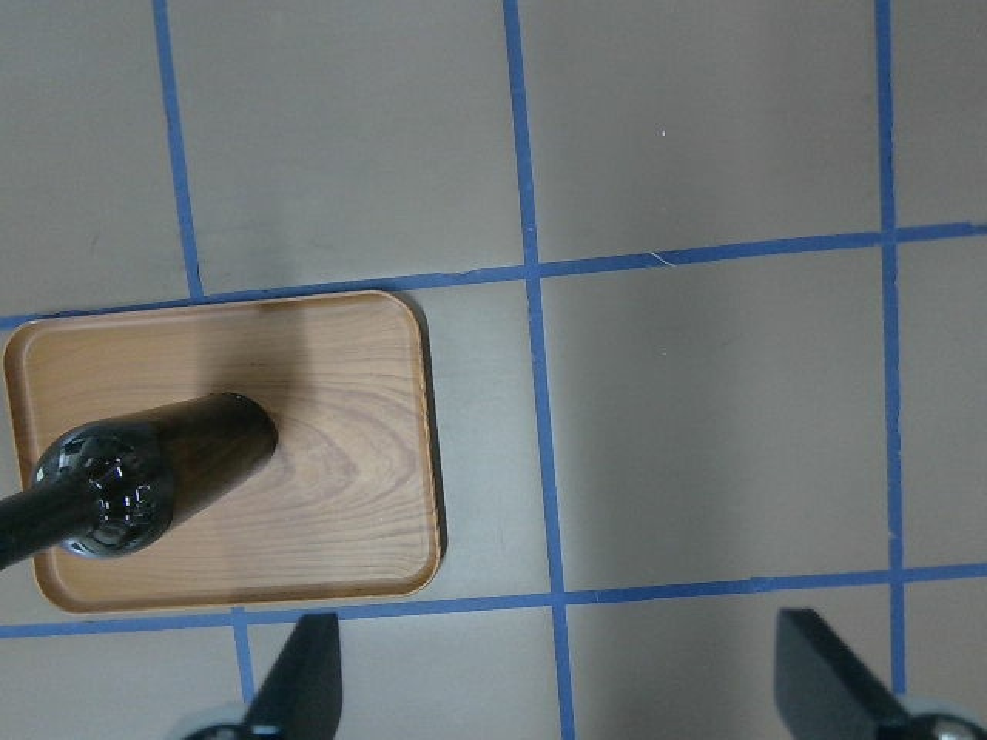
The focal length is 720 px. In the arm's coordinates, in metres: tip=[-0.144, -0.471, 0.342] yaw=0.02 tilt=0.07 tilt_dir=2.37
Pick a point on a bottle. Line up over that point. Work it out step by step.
Bottle: at (121, 478)
Where the gripper would land: (543, 420)
Gap right in the image ≈ -0.211 m
Gap up in the image ≈ -0.004 m
Image right, in the arm's axes = (cos(yaw), sin(yaw)) = (cos(0.02), sin(0.02)) = (1.000, 0.020)
Image up, in the arm's axes = (-sin(yaw), cos(yaw)) = (-0.020, 1.000)
Move = gap right × image right + gap up × image up = -0.211 × (1.000, 0.020) + (-0.004) × (-0.020, 1.000) = (-0.211, -0.008) m
Target = tip + move = (-0.144, -0.471) + (-0.211, -0.008) = (-0.355, -0.479) m
Distance to move = √((-0.211)² + (-0.008)²) = 0.211 m
Lined up already (within 0.02 m)? 0.211 ≥ 0.02, so no
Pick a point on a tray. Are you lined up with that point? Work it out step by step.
Tray: at (336, 520)
Where the gripper would land: (543, 420)
Gap right in the image ≈ -0.153 m
Gap up in the image ≈ -0.072 m
Image right, in the arm's axes = (cos(yaw), sin(yaw)) = (cos(0.02), sin(0.02)) = (1.000, 0.020)
Image up, in the arm's axes = (-sin(yaw), cos(yaw)) = (-0.020, 1.000)
Move = gap right × image right + gap up × image up = -0.153 × (1.000, 0.020) + (-0.072) × (-0.020, 1.000) = (-0.152, -0.075) m
Target = tip + move = (-0.144, -0.471) + (-0.152, -0.075) = (-0.296, -0.546) m
Distance to move = √((-0.152)² + (-0.075)²) = 0.169 m
Lined up (within 0.02 m)? 0.169 ≥ 0.02, so no
